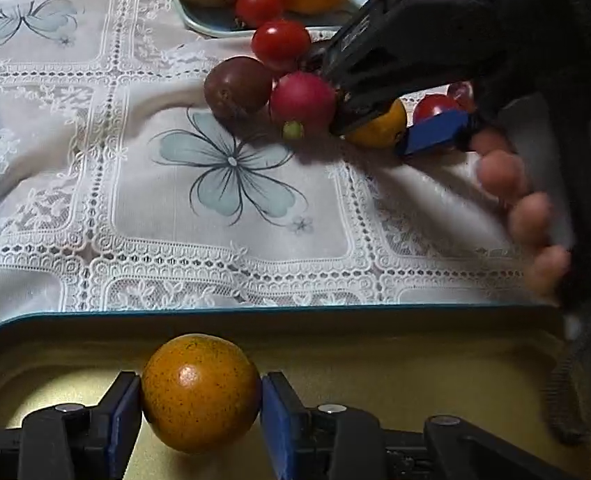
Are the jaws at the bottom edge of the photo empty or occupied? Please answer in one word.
Occupied
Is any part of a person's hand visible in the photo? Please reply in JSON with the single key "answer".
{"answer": "yes"}
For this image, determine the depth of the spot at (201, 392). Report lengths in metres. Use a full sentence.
The distance from the camera to the spot at (201, 392) is 0.131 metres.
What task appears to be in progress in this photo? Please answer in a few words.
Picking up or placing produce
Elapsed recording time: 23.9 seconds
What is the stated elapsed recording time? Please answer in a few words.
23.9 seconds
